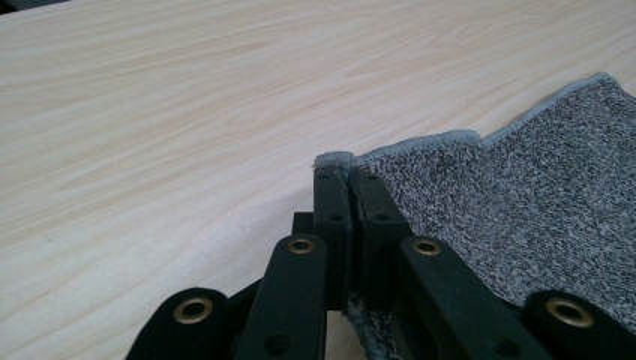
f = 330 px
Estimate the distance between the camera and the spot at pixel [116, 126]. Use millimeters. Roughly 191 millimetres from the viewpoint.
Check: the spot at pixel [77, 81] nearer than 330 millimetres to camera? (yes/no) Yes.
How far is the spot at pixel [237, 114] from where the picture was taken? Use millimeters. 199 millimetres, roughly.
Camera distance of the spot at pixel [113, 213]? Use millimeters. It's roughly 162 millimetres from the lens.
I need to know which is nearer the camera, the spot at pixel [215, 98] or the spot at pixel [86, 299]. The spot at pixel [86, 299].
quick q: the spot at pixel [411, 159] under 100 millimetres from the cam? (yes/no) No.
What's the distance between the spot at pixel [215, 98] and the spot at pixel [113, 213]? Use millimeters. Roughly 89 millimetres.
